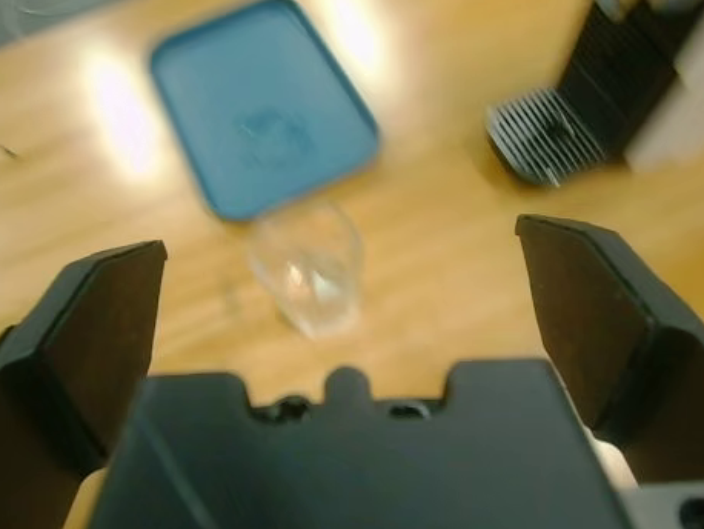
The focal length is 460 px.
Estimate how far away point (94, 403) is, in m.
0.085
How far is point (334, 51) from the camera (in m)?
0.461
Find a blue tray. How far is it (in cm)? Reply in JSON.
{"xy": [271, 122], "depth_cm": 43.2}
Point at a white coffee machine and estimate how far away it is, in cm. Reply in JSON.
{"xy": [695, 45], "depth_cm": 26.1}
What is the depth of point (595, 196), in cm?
37.9
